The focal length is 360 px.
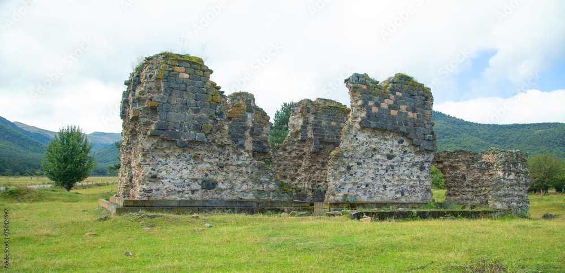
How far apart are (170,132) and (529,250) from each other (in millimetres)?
7998

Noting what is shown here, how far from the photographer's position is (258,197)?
10.6 meters

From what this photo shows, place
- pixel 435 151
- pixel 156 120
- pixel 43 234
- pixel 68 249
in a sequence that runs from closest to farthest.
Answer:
pixel 68 249 < pixel 43 234 < pixel 156 120 < pixel 435 151

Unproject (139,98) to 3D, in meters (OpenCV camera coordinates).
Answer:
(-3.88, -1.03, 9.85)

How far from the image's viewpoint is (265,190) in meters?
10.7

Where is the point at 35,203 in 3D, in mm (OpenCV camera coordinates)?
(-10180, 2787, 14992)

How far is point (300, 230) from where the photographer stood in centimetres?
670

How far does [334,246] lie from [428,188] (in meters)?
8.73

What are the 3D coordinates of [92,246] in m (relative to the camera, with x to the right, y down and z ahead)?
(-2.82, 1.63, 5.39)

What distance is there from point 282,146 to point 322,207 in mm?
5791

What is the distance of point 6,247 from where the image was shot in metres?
4.91

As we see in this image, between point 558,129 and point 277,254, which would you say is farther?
point 558,129

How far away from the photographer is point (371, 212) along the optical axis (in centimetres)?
894

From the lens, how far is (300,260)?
4512 millimetres

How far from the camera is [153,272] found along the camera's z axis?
4.04m

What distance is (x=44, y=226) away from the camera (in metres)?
7.11

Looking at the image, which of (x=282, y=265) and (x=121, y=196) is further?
(x=121, y=196)

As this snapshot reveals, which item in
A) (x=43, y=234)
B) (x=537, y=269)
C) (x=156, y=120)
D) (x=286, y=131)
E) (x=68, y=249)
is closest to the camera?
(x=537, y=269)

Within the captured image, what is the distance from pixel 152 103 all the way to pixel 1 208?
7.90 meters

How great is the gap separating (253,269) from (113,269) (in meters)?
1.59

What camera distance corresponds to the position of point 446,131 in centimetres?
6081

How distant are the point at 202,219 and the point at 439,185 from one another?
34654mm

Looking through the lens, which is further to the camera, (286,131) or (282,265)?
(286,131)
